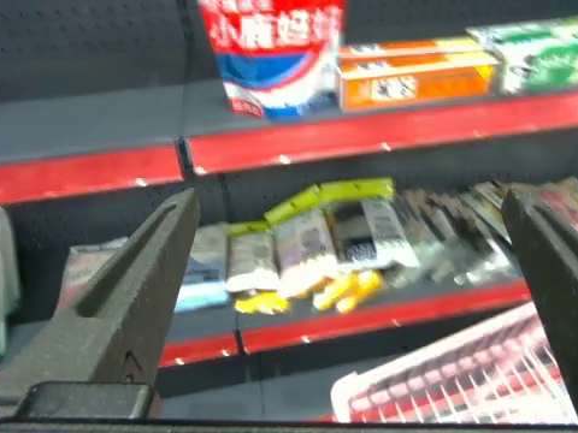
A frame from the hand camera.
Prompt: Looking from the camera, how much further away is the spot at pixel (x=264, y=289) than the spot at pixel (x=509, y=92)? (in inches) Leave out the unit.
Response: 11.8

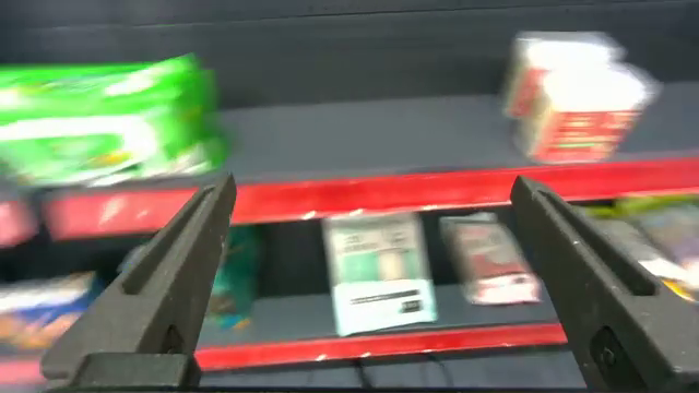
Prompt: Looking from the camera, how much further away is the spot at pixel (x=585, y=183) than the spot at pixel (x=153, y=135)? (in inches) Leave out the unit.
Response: 2.6

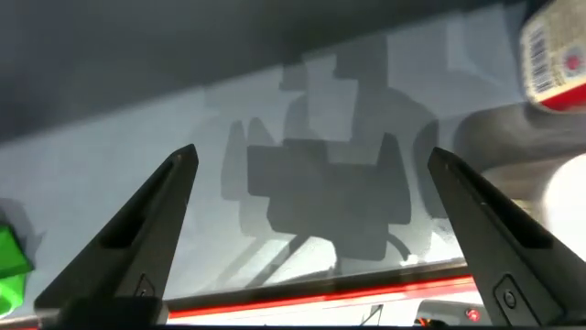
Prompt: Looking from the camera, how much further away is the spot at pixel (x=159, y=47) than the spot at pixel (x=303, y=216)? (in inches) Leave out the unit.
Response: 1.1

